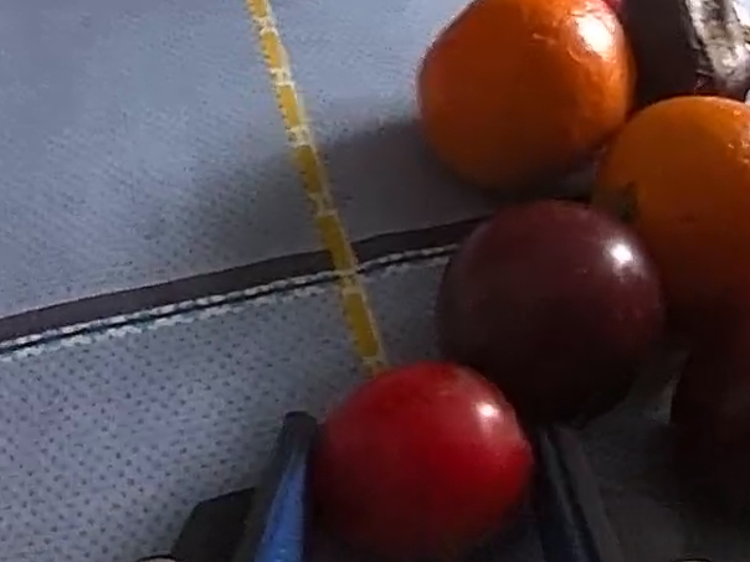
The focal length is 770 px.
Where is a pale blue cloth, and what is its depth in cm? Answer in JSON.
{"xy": [3, 78], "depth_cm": 17.3}
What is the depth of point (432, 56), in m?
0.157
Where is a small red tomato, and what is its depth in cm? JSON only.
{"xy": [421, 478], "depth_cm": 10.2}
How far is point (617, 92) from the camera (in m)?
0.144
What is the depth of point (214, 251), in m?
0.152
